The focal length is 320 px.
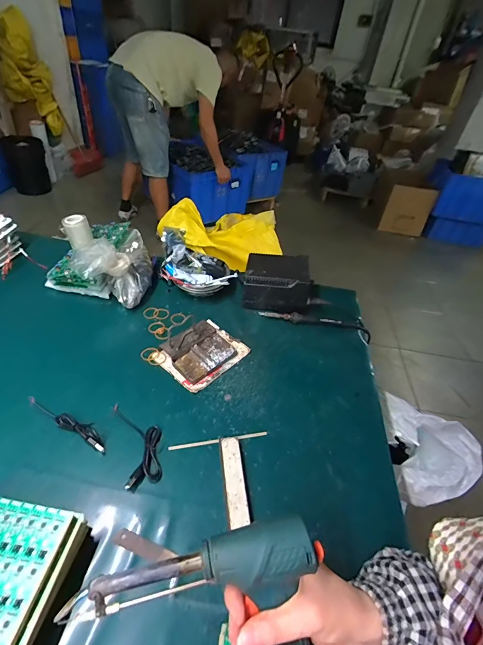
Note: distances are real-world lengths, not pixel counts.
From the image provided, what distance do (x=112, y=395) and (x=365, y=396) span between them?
1.437 feet

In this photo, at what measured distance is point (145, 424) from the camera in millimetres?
502

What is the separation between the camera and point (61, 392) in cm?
52.2

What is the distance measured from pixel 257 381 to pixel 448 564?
13.69 inches

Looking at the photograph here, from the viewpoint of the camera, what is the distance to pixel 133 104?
195.2cm

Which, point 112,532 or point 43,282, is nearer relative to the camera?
point 112,532

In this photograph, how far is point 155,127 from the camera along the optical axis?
201.5cm

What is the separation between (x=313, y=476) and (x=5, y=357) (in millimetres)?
544

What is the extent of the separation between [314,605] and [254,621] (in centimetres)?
4.8

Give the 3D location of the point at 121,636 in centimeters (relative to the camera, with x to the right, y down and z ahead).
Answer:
(-12.2, 31.8, 32.6)

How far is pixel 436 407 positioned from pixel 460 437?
920mm

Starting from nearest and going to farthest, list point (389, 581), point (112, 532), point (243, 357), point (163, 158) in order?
point (389, 581)
point (112, 532)
point (243, 357)
point (163, 158)

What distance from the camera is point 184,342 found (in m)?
0.607

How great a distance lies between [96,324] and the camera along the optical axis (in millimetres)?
637

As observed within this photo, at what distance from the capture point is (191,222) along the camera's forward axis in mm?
1116

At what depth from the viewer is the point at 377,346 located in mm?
1820

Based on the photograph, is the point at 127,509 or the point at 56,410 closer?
the point at 127,509

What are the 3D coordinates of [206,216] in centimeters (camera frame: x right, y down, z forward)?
(-28.1, -85.5, 261.2)

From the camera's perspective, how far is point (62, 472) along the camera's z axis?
436 millimetres

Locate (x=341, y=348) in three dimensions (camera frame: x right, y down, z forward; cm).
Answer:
(20.8, 5.4, 67.0)

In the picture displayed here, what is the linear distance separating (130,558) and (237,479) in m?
0.151

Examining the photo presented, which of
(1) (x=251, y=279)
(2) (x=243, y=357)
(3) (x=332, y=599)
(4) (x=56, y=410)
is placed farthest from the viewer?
(1) (x=251, y=279)

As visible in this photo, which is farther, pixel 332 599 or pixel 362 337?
pixel 362 337
